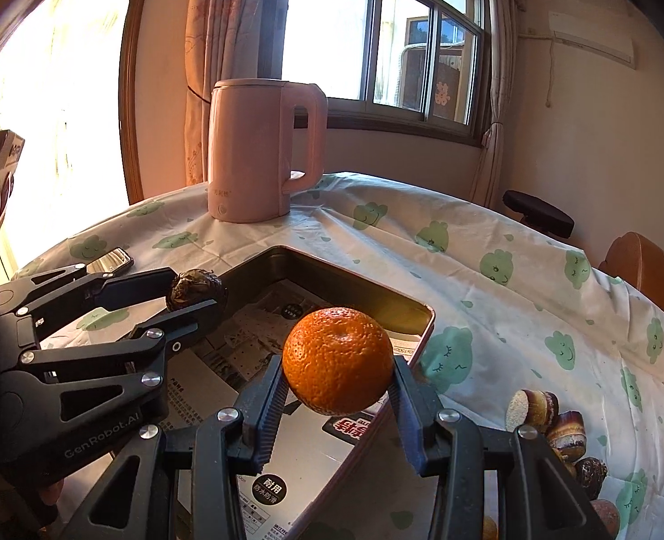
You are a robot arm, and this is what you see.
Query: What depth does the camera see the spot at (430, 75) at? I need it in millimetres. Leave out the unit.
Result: 1361
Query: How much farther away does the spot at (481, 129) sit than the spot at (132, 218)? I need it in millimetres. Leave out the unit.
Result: 1424
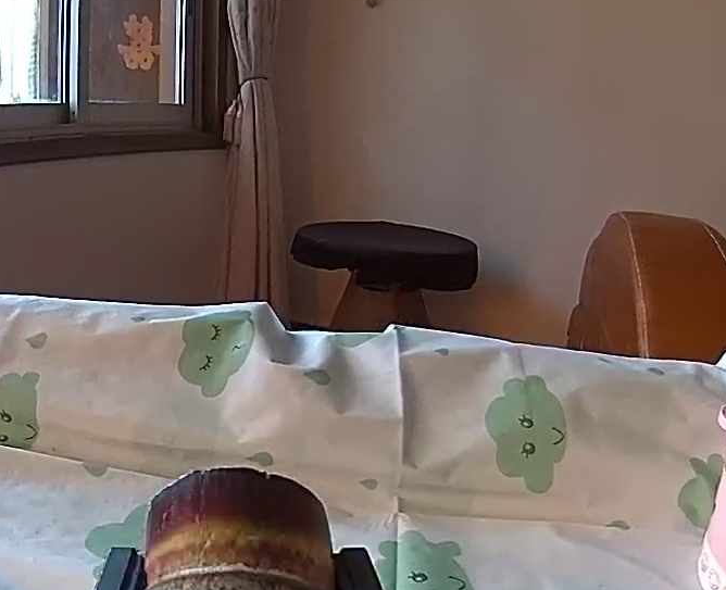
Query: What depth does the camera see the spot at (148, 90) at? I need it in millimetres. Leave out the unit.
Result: 2119
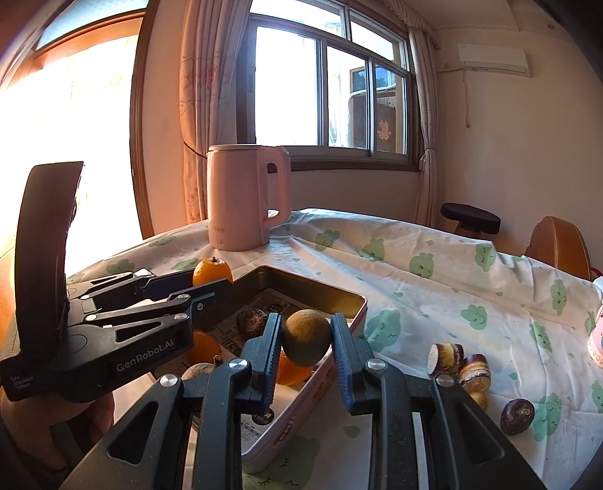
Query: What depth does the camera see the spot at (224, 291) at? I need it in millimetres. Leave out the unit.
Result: 162
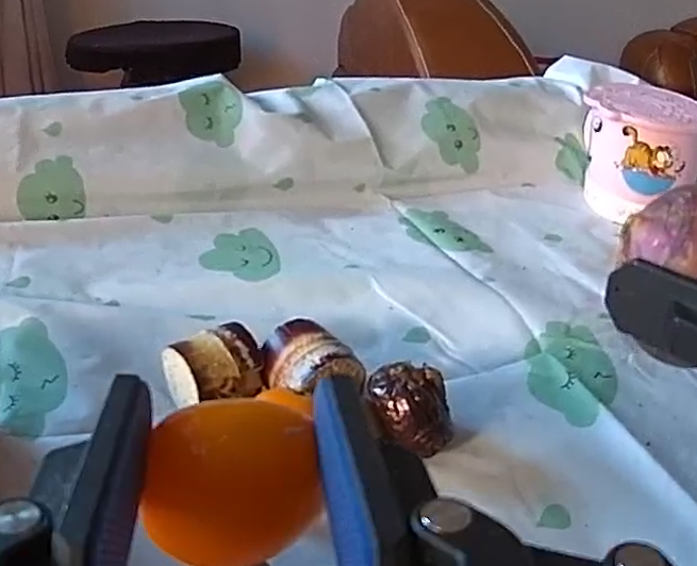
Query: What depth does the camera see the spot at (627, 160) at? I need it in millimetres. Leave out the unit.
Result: 418
